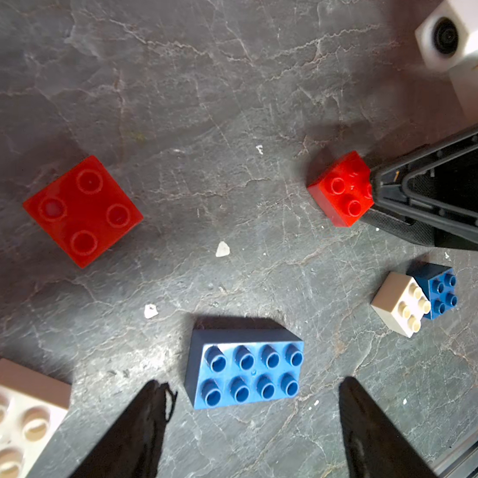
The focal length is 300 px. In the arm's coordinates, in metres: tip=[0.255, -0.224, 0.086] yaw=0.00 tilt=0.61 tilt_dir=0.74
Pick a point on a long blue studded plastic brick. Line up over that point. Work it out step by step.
Long blue studded plastic brick: at (244, 364)
Where the gripper would land: (188, 317)
Gap right in the image ≈ 0.024 m
Gap up in the image ≈ -0.022 m
Image right, in the arm's axes = (cos(yaw), sin(yaw)) = (cos(0.00), sin(0.00)) = (1.000, 0.000)
Image up, in the arm's axes = (-sin(yaw), cos(yaw)) = (0.000, 1.000)
Move = gap right × image right + gap up × image up = 0.024 × (1.000, 0.000) + (-0.022) × (0.000, 1.000) = (0.024, -0.022) m
Goal = tip + move = (0.255, -0.224) + (0.024, -0.022) = (0.279, -0.246) m
Length of the move = √(0.024² + (-0.022)²) = 0.033 m
Already lined up (within 0.02 m)? 0.033 ≥ 0.02, so no
